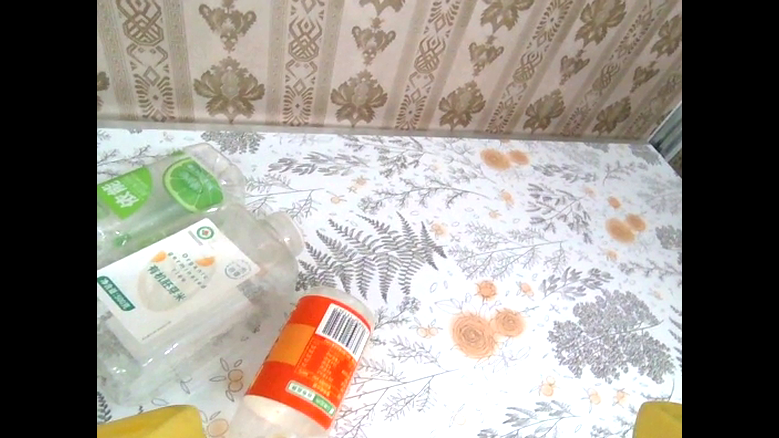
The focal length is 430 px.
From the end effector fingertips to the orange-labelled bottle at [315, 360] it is 18.0 cm.
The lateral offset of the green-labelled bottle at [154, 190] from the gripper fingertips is 18.5 cm to the left.
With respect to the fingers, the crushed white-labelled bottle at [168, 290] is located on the left.
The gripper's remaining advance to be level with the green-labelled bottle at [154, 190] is 22.8 cm.
